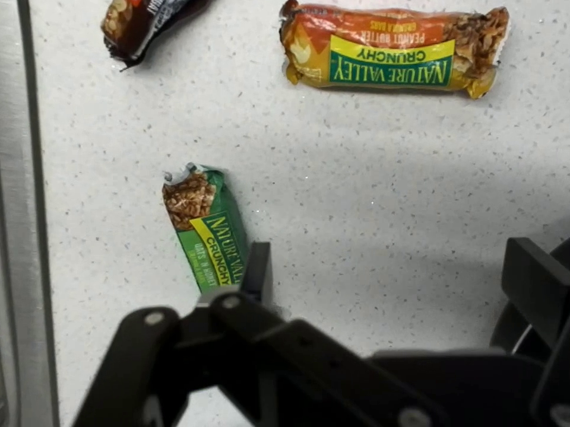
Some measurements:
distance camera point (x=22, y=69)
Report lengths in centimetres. 28.3
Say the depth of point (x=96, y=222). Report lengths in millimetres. 319
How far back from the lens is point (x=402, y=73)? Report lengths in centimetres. 23.2
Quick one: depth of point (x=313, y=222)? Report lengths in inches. 11.8
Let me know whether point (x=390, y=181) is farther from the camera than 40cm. no
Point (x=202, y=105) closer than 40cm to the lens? yes
